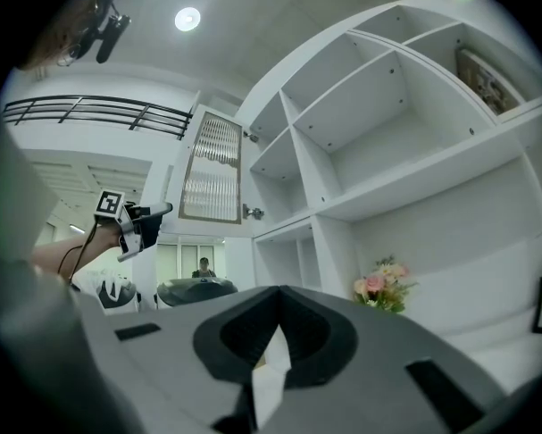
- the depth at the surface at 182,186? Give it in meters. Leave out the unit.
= 0.408
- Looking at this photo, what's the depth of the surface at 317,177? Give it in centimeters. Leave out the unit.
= 37.1
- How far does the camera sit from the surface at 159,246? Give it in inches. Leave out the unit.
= 181.6
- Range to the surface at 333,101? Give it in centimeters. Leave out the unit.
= 31.1
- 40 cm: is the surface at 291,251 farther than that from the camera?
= Yep
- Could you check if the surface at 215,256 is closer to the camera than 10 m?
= Yep
